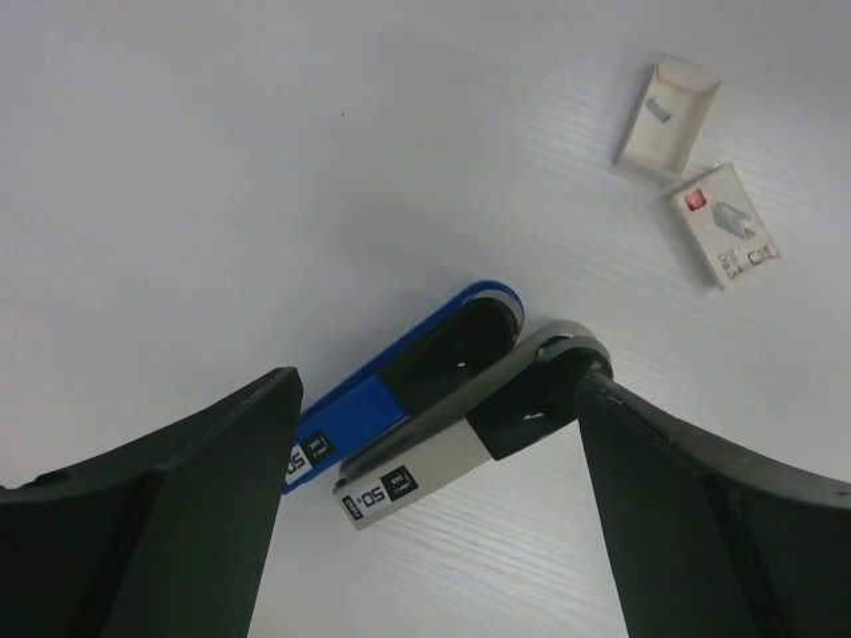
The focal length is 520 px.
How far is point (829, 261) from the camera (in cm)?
26.1
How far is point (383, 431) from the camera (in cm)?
23.6
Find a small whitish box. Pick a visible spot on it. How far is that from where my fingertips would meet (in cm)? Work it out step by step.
Where the fingertips would meet: at (435, 386), depth ≈ 14.9 cm
Small whitish box: at (716, 209), depth ≈ 24.7 cm
Forward = object depth − fingertip depth = 24.7 − 14.9 = 9.8 cm
Right of the fingertips ≈ 13.5 cm
Down from the fingertips ≈ -7.2 cm
Total distance = √(forward² + right² + down²) = √(9.8² + 13.5² + (-7.2)²) = 18.2 cm
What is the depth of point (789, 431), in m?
0.268
